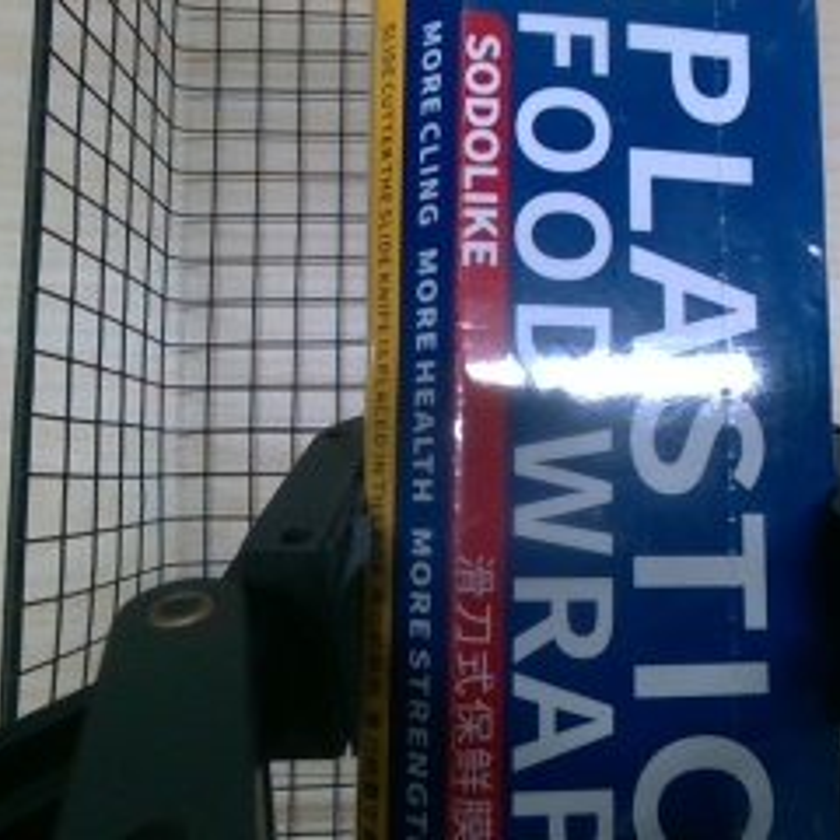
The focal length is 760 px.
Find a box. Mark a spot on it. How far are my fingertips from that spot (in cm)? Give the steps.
Where the fingertips would meet: at (569, 470), depth ≈ 11.4 cm
Box: at (600, 463), depth ≈ 8.0 cm
Forward = object depth − fingertip depth = 8.0 − 11.4 = -3.4 cm
Right of the fingertips ≈ 0.0 cm
Down from the fingertips ≈ -0.3 cm
Straight-line distance = √(forward² + right² + down²) = √((-3.4)² + 0.0² + (-0.3)²) = 3.4 cm
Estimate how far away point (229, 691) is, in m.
0.057
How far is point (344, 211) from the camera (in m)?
0.234
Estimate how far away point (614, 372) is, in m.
0.082
